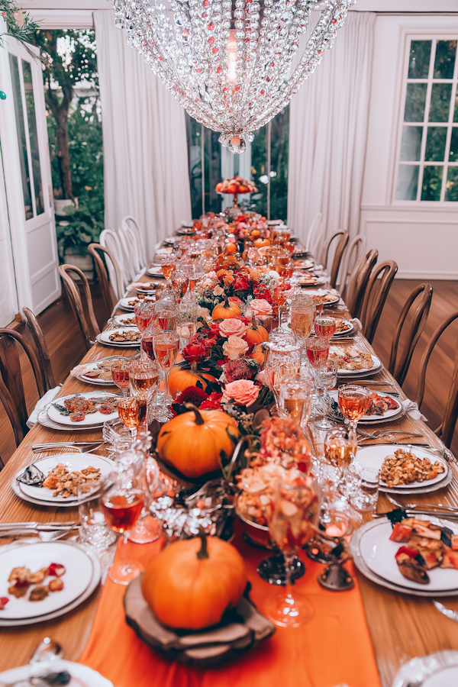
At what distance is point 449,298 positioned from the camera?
5938 millimetres

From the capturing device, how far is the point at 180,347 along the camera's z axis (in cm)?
189

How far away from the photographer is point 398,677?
79cm

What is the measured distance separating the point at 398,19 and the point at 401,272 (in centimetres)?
265

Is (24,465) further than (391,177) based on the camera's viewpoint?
No

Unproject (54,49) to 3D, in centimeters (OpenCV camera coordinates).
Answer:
(-200, -338, 662)

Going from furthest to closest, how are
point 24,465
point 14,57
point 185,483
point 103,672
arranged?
1. point 14,57
2. point 24,465
3. point 185,483
4. point 103,672

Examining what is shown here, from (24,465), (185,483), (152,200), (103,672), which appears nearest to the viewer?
(103,672)

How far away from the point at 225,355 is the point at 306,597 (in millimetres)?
719

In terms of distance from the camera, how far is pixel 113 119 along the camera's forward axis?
6.19m

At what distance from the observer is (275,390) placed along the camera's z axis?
1.36 m

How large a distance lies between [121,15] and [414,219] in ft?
14.9

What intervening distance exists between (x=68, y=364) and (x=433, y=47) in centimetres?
502

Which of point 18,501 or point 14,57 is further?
point 14,57

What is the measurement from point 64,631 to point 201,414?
0.43 m

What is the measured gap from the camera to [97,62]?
6.12 m

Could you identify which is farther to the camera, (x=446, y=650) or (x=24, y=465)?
(x=24, y=465)

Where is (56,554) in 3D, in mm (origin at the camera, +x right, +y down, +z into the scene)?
(-301, 369, 1009)

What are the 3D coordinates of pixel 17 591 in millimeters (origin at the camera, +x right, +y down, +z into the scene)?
(-338, 398, 925)

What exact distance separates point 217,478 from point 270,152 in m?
6.33

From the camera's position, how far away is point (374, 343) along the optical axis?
4.67 metres

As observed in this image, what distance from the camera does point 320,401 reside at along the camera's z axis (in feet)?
5.55

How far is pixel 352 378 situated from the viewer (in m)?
1.97
